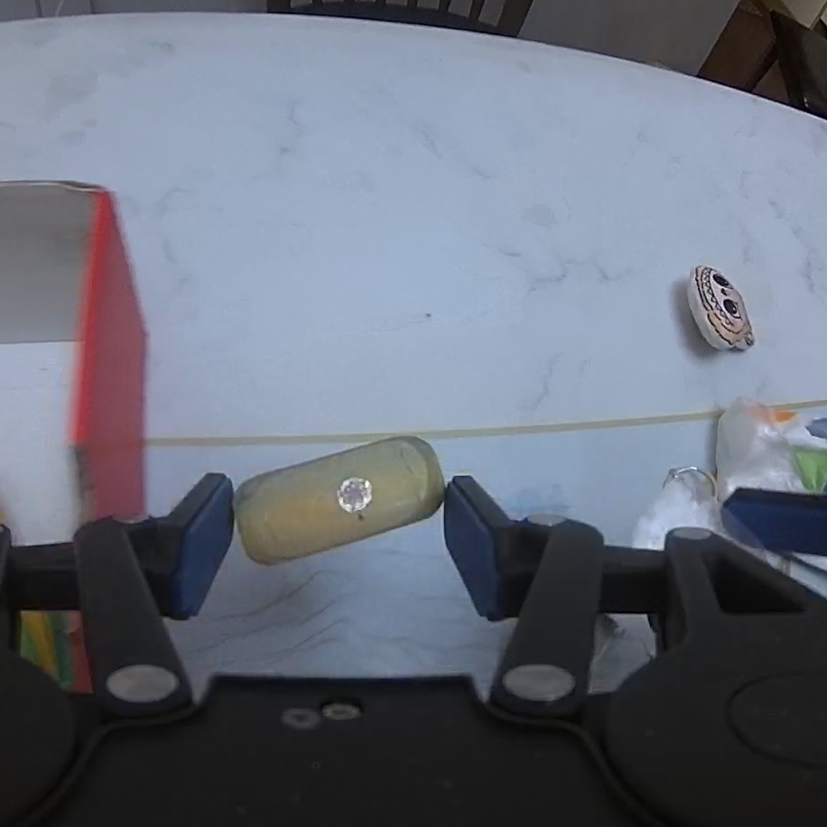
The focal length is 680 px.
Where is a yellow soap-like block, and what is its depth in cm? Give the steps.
Pixel: (345, 497)
Edge pixels: (327, 456), (352, 542)
Apparent size = sqrt((352 - 327)^2 + (542 - 456)^2) = 90 px
True size ≈ 2.0 cm
Distance = focal length * true size / apparent size = 680 * 2.0 / 90 = 15.1 cm
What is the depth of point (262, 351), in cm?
32.3
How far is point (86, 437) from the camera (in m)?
0.180
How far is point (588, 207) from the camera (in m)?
0.403
